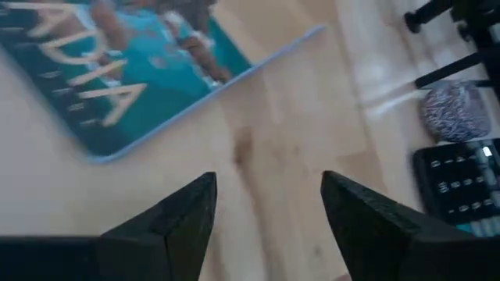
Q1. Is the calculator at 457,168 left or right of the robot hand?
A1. Right.

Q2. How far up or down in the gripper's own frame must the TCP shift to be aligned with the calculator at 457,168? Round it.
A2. Down by 5 centimeters.

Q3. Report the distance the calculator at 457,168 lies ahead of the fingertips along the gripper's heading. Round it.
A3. Roughly 11 centimeters.

